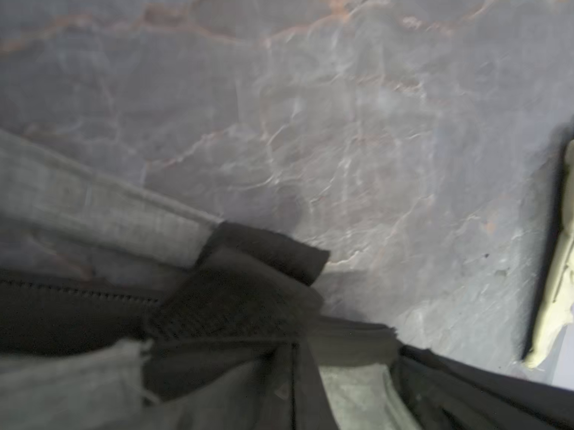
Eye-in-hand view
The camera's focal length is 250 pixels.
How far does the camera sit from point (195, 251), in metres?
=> 0.084m
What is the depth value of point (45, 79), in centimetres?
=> 5.9cm
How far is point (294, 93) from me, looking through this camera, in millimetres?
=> 91mm
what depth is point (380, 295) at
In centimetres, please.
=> 13.9cm
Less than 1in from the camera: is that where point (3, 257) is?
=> No
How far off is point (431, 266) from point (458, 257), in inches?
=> 1.2in
